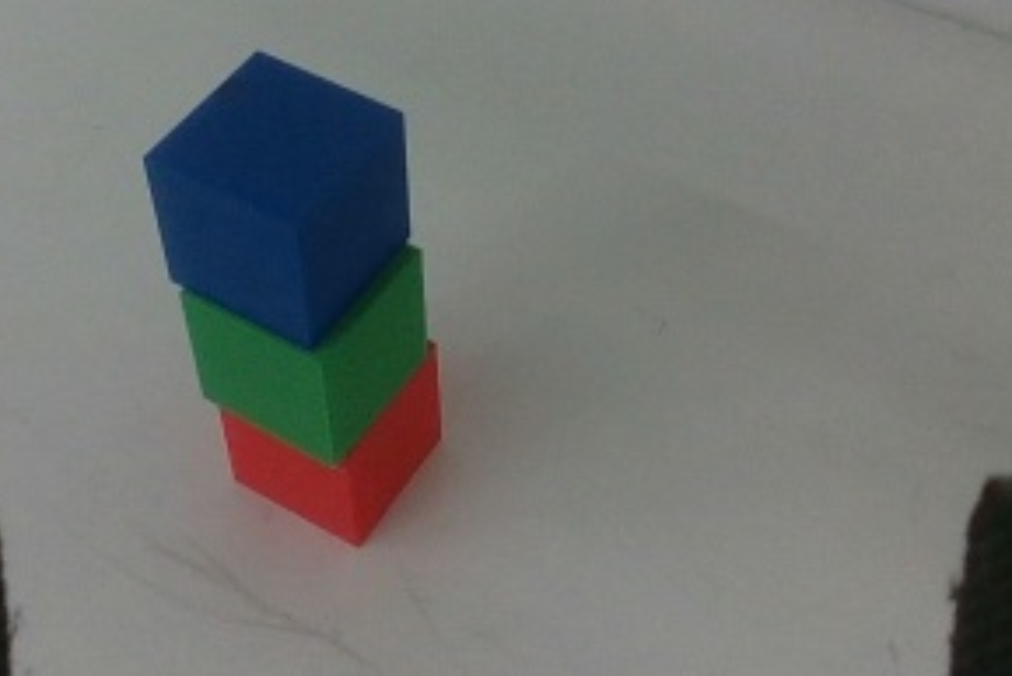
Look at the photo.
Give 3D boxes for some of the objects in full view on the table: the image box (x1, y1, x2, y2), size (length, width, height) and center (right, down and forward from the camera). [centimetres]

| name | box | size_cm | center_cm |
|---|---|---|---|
| red cube | [221, 343, 441, 546] | [6.8, 3.7, 4.5] | [-5.0, 4.1, 50.5] |

